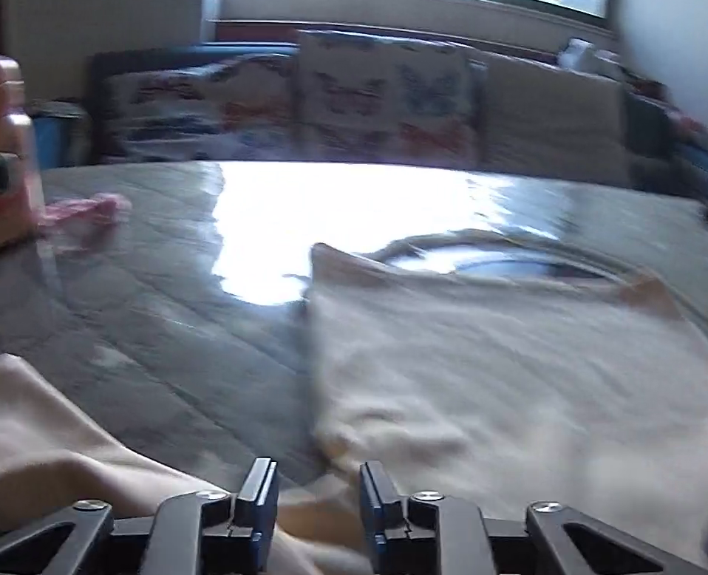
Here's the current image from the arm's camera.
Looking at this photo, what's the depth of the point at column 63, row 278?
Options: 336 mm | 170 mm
336 mm
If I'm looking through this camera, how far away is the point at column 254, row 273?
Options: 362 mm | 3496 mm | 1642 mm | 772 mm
362 mm
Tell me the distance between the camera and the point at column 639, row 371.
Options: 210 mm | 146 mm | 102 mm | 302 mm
302 mm
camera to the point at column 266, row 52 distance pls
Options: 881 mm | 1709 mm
1709 mm
